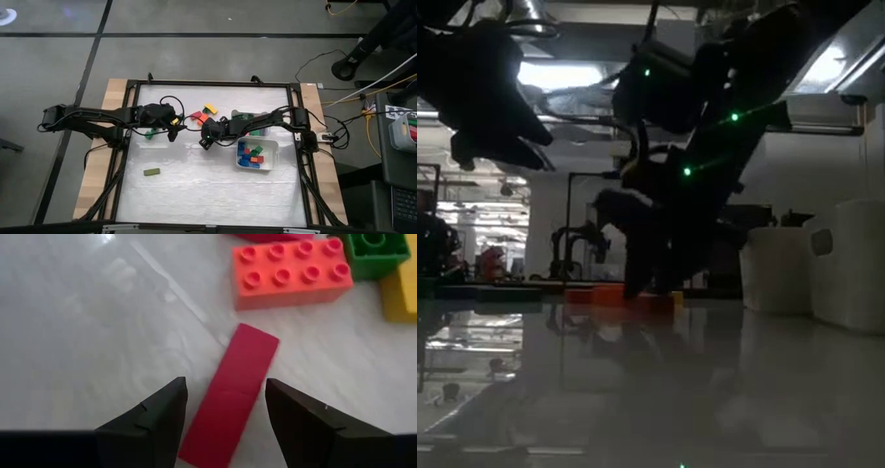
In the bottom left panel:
the long red block at (229, 395) alignment move from the gripper axis ... Right: 0.0 cm, then down: 0.5 cm
the green block at (374, 252) separation from fingertips ... 11.5 cm
TCP approach distance the orange block at (292, 276) ... 2.9 cm
L/R offset from the gripper to the orange block at (292, 276) ... Right: 3.6 cm
range to the long red block at (229, 395) ... 11.0 cm
